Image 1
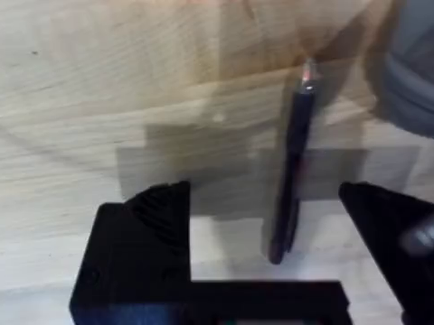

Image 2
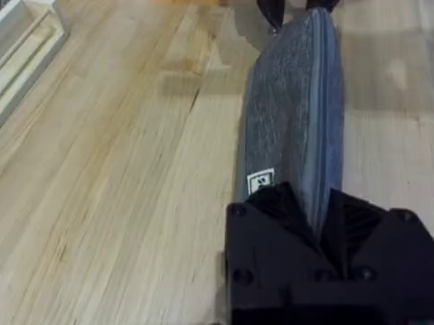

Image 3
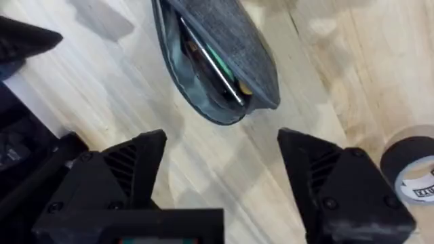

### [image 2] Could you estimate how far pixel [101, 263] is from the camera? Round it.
24 cm

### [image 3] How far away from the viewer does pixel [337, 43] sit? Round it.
33 cm

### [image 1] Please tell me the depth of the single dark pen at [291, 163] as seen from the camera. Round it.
20 cm

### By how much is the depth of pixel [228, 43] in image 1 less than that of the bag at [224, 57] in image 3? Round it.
10 cm

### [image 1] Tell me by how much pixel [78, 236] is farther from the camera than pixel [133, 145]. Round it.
3 cm

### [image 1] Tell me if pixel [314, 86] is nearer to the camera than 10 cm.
no

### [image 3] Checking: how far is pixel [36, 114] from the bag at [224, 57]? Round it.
38 cm

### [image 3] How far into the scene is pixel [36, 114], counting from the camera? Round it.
44 cm

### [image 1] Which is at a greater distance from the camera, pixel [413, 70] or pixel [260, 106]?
pixel [260, 106]

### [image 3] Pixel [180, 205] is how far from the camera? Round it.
50 cm

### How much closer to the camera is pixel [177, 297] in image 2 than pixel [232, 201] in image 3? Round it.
25 cm

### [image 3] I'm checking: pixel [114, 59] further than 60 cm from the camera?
no

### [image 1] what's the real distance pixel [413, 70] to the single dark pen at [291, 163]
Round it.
8 cm

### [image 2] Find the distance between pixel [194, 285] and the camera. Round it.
23 cm

